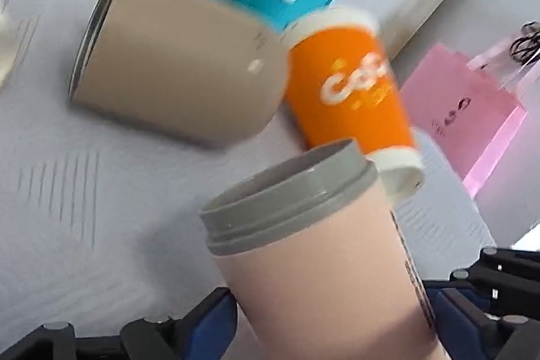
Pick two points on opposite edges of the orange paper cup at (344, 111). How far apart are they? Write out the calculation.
Real size ≈ 7.0 cm
Edge pixels: (299, 126), (398, 94)
Size in pixels = √((398 − 299)² + (126 − 94)²) = 104 px
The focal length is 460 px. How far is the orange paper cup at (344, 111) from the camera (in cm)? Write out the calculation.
Distance = focal length × real size ÷ size in pixels = 460 × 7.0 ÷ 104 = 31.0 cm
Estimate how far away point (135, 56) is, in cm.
18.1
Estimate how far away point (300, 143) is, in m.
0.32
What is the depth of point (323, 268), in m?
0.12
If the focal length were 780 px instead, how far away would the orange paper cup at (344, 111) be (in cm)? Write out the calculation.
Distance = focal length × real size ÷ size in pixels = 780 × 7.0 ÷ 104 = 52.5 cm
